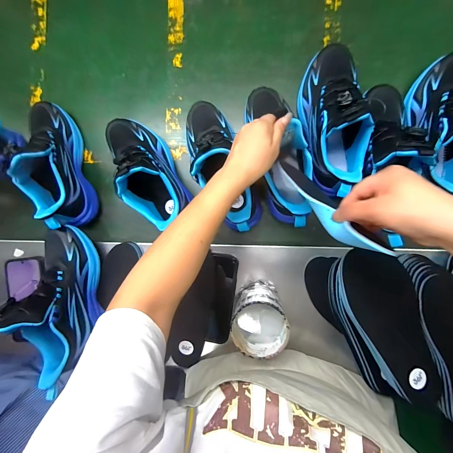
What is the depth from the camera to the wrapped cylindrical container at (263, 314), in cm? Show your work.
Edge pixels: (260, 280), (260, 359)
Physical size across the line of sight ≈ 12.6 cm
Size in pixels = 359 - 280 = 79 px
Focal length ≈ 260 px
Depth = focal length · physical size / size in pixels = 260 · 12.6 / 79 = 41.5 cm
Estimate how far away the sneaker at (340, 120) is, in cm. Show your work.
Edge pixels: (319, 51), (352, 187)
Physical size across the line of sight ≈ 22.4 cm
Size in pixels = √((352 - 319)² + (187 - 51)²) = 140 px
Depth = focal length · physical size / size in pixels = 260 · 22.4 / 140 = 41.6 cm
